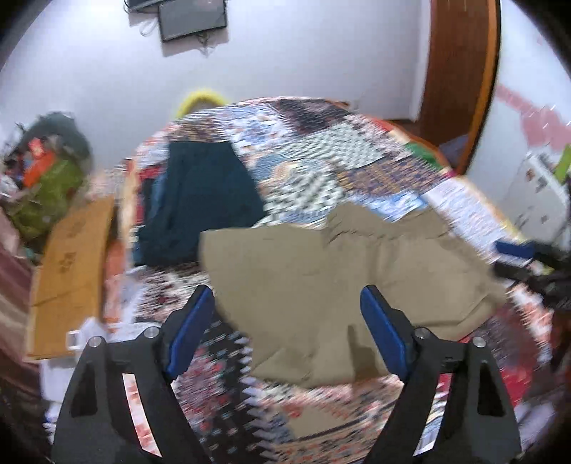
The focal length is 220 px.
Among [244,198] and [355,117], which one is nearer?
[244,198]

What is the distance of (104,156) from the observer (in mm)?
1067

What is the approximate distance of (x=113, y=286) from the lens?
0.38 m

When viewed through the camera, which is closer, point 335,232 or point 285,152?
point 335,232

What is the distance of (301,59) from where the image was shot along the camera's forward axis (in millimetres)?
1207

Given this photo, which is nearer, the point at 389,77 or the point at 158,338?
the point at 158,338

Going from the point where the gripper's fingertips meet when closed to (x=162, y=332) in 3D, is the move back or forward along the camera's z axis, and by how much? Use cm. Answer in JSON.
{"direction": "back", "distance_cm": 6.2}

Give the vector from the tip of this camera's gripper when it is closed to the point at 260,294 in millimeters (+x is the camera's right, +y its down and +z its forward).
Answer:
(-23, 24, 61)

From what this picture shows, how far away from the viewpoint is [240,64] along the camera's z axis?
3.605 feet

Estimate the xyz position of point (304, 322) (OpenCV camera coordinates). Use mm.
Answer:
(14, 74, 162)

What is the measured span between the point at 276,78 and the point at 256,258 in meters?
1.50

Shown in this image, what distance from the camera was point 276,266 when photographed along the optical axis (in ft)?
0.70

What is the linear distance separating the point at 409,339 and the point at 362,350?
0.09m

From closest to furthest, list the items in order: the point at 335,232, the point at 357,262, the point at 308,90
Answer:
the point at 357,262, the point at 335,232, the point at 308,90

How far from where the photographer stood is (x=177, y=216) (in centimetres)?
36.7

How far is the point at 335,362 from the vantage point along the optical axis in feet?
0.45

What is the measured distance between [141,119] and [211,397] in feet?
5.01

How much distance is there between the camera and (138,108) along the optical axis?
1.00 metres

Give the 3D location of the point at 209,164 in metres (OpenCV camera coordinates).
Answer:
(-0.175, -0.149, 0.465)

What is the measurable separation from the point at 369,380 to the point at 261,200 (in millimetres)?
330

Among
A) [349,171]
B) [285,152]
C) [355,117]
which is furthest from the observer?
[355,117]

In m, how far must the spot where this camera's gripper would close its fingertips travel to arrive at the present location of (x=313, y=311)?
0.05

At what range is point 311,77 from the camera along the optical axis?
52.79 inches

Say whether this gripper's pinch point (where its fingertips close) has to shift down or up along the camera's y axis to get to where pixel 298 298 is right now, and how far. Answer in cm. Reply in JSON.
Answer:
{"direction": "down", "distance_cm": 2.4}

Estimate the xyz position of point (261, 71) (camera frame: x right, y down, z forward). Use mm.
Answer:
(-167, -1059, 1187)

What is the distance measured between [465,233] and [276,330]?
37.6 cm

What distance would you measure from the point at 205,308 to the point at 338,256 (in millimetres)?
149
